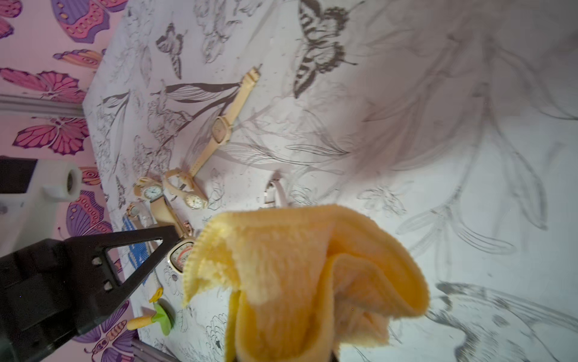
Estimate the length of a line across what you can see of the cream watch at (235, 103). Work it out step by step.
Actual size ≈ 15.2 cm
Endpoints: (205, 162), (253, 68)
Size in the image = √((253 − 205)² + (162 − 68)²) = 106 px
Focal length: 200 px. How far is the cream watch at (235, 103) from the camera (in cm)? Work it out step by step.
Distance = focal length × actual size ÷ size in the image = 200 × 15.2 ÷ 106 = 28.7 cm
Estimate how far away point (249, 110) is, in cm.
25.8
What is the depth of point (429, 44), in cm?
15.1
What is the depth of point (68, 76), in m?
0.56
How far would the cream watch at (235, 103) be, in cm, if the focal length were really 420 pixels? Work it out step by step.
Distance = focal length × actual size ÷ size in the image = 420 × 15.2 ÷ 106 = 60.2 cm
